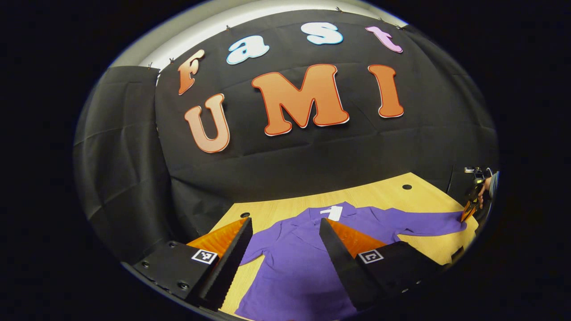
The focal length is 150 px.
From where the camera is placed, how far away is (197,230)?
824mm

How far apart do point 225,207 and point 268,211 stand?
39.2cm

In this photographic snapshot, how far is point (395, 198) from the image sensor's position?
501 millimetres

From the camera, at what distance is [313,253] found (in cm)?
37.2

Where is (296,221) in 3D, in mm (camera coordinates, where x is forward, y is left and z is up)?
(583, -50, -290)

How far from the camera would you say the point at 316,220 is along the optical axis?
1.823 ft

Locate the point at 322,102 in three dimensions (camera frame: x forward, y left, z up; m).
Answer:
(0.536, -0.154, 0.289)

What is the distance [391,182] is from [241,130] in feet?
2.827

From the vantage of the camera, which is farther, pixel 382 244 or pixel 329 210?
pixel 329 210

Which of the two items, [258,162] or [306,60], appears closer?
[306,60]

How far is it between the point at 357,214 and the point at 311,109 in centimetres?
53.2

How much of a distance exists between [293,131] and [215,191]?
0.653 m

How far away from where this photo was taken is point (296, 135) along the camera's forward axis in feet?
2.049

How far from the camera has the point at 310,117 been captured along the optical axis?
22.65 inches

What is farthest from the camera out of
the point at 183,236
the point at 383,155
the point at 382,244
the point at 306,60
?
the point at 183,236

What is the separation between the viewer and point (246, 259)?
0.385 metres

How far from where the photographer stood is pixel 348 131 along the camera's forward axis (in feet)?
1.874

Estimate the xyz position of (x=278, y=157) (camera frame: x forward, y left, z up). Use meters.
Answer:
(0.690, 0.033, 0.035)

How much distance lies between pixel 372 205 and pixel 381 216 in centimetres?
9.6

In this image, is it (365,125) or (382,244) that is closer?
(382,244)

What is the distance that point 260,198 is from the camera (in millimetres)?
828

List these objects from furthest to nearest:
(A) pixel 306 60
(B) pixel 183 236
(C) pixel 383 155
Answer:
(B) pixel 183 236
(C) pixel 383 155
(A) pixel 306 60

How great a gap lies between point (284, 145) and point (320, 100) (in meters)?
0.280
